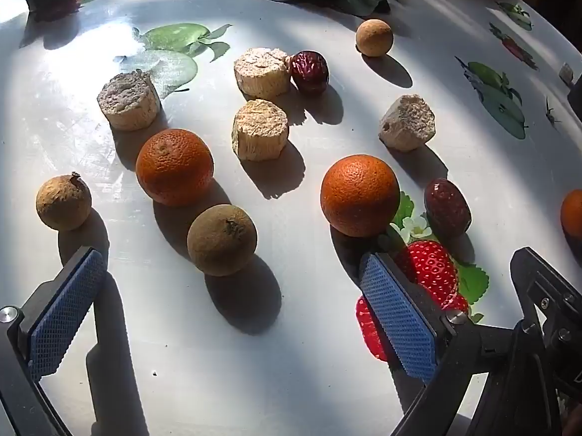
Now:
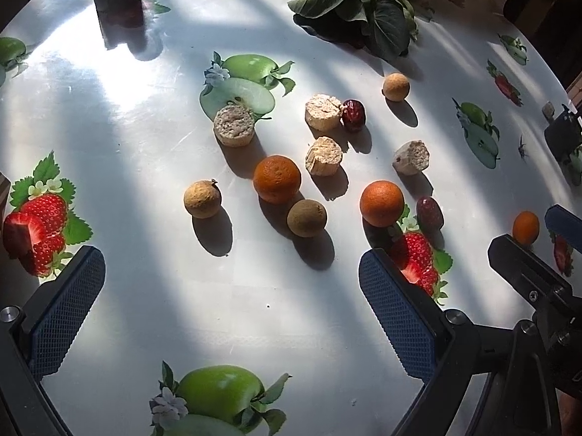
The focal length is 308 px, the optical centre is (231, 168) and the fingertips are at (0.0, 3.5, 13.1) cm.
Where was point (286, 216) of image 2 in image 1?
[187, 233]
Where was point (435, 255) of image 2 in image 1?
[461, 274]
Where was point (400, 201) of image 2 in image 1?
[390, 186]
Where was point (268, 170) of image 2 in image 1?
[151, 151]
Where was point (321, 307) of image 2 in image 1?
[251, 382]
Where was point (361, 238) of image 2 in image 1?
[329, 259]
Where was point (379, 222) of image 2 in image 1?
[356, 228]
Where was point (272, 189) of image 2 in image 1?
[153, 180]
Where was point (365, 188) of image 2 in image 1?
[328, 171]
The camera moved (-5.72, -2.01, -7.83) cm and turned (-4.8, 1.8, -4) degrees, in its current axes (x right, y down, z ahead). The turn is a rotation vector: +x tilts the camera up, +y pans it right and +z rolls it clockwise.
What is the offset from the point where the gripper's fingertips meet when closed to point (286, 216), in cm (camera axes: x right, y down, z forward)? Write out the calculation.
Match in image 1: (187, 233)
Lens distortion: small
Without the rotation = (187, 233) rotated by (4.8, -1.8, 4) degrees = (174, 203)
Shift in x = 174 − 286 = -112 px
Pixels from centre = 174 − 231 = -57 px
Depth = (focal length × move right − pixels from centre × move ahead) / shift = (308 × (-5.72) − (-57) × (-7.83)) / (-112) = (-1761.76 − 446.31) / (-112) = -2208.07 / (-112) = 19.7 cm
Right of the camera = (x − centre x) × depth / focal length = (286 − 231) × 19.7 / 308 = 3.5 cm
Down from the camera = (y − centre y) × depth / focal length = (216 − 168) × 19.7 / 308 = 3.1 cm
From the fingertips = (right, down, depth) − fingertips = (3.5, 3.1, 19.7) − (0.0, 3.5, 13.1) = (3.5, -0.4, 6.6) cm
Is that point where the fingertips would close? no
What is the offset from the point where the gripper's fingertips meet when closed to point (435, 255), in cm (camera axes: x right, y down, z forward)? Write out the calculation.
Match in image 1: (461, 274)
Lens distortion: too large to triangulate
Depth by eye ≈ 19.2 cm
Right of the camera ≈ 15.6 cm
Down from the camera ≈ 6.7 cm
From the fingertips = (right, down, depth) − fingertips = (15.6, 6.7, 19.2) − (0.0, 3.5, 13.1) = (15.6, 3.2, 6.1) cm
Is that point where the fingertips would close? no
